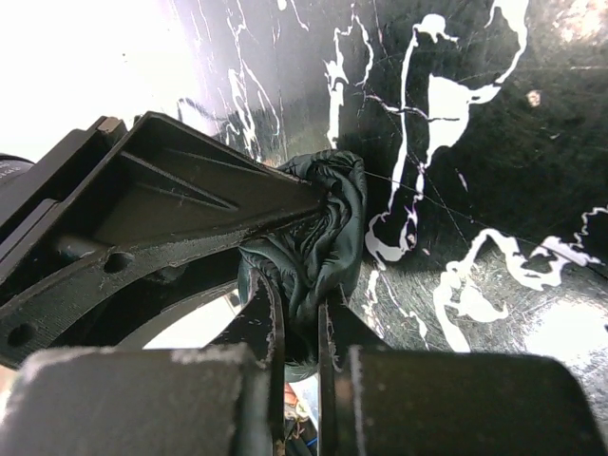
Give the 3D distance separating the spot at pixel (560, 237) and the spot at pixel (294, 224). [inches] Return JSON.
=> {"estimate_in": 3.3}
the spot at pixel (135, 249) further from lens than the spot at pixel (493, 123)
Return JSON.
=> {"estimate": true}
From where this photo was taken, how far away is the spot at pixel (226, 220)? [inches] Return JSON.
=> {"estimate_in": 5.2}
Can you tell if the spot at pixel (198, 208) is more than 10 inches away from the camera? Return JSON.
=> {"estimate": false}
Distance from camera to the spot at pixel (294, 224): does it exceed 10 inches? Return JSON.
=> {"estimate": false}
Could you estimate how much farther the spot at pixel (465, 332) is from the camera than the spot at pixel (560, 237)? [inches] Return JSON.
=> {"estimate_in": 2.0}
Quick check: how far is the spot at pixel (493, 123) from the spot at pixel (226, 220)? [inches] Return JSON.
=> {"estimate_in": 3.5}
